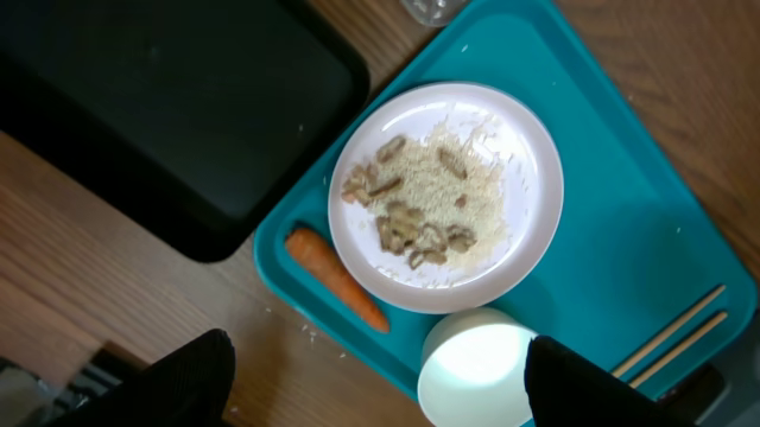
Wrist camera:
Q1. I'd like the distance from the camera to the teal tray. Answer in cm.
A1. 35.4 cm.

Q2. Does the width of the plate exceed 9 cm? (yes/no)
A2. Yes.

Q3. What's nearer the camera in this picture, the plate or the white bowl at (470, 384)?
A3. The plate.

